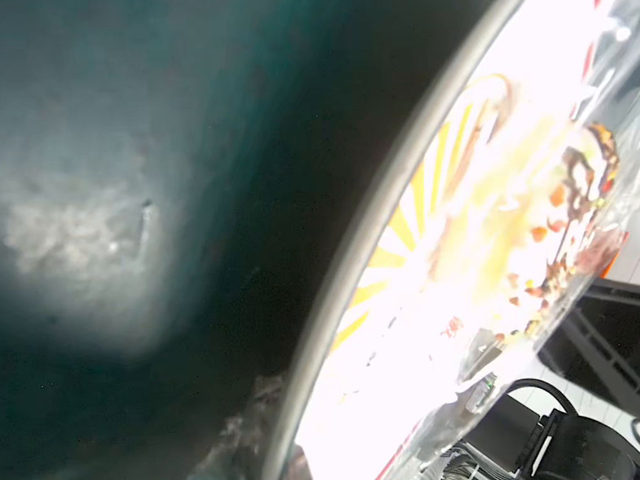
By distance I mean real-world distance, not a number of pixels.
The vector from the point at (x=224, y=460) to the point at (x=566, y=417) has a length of 42.6 centimetres.
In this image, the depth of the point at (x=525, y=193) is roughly 15.3 centimetres.
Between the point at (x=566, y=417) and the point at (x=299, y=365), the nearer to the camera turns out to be the point at (x=299, y=365).
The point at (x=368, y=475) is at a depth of 18.8 centimetres.
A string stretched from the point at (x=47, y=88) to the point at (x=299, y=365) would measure 5.6 centimetres.
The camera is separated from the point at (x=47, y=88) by 3.7 centimetres.
